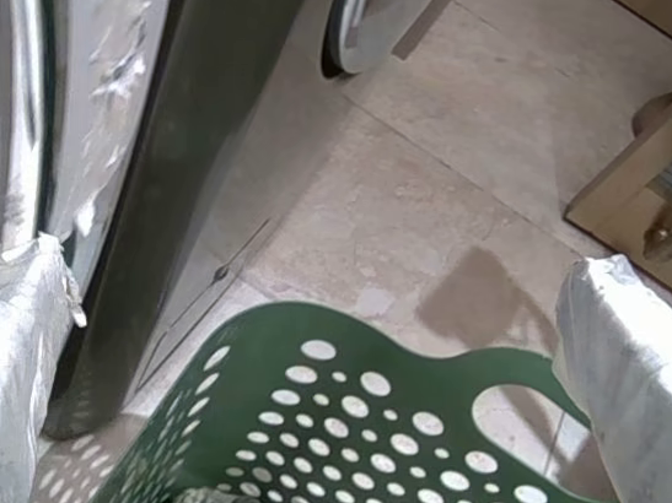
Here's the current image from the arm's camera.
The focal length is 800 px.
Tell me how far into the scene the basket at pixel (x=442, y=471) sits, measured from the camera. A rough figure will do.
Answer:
approximately 0.53m
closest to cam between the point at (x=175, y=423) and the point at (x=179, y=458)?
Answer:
the point at (x=175, y=423)
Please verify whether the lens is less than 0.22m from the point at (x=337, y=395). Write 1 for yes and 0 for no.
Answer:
0
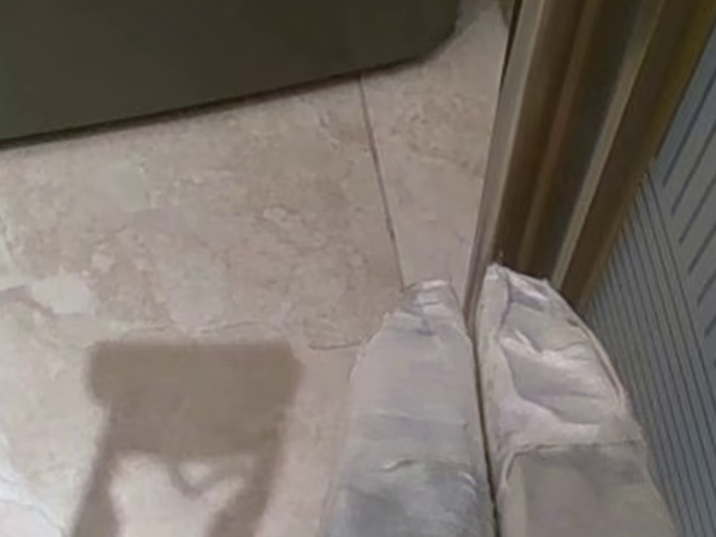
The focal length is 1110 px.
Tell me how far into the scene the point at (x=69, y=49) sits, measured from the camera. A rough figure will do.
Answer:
approximately 0.85m
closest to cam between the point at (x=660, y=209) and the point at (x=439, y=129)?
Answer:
the point at (x=660, y=209)
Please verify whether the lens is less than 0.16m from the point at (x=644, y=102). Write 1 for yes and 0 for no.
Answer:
0
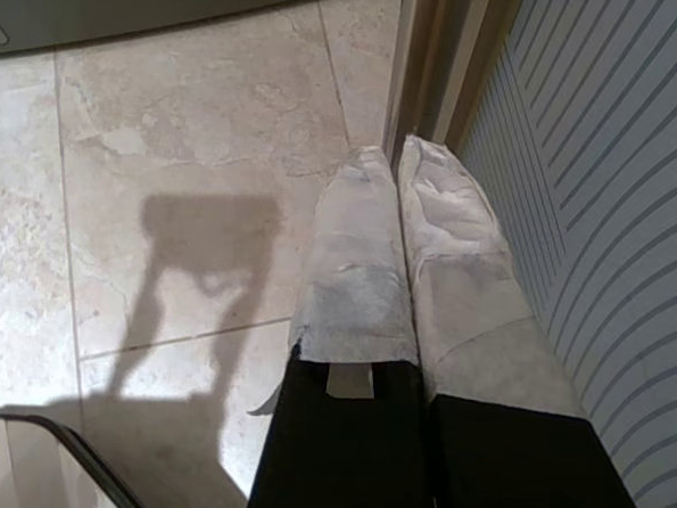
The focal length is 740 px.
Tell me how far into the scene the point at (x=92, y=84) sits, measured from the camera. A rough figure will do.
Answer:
approximately 0.91m
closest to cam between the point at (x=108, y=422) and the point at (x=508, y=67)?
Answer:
the point at (x=508, y=67)
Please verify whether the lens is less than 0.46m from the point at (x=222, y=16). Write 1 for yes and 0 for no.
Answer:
0
